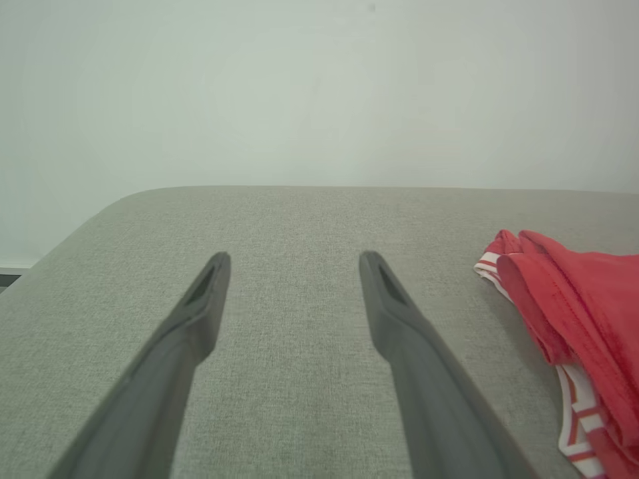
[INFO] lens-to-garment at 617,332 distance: 19.1 centimetres.
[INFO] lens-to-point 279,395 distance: 19.9 centimetres.
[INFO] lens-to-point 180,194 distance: 46.4 centimetres.
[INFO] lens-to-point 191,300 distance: 8.3 centimetres.
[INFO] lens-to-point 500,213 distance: 41.1 centimetres.
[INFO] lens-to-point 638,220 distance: 40.9 centimetres.
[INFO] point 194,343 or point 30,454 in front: Point 194,343.
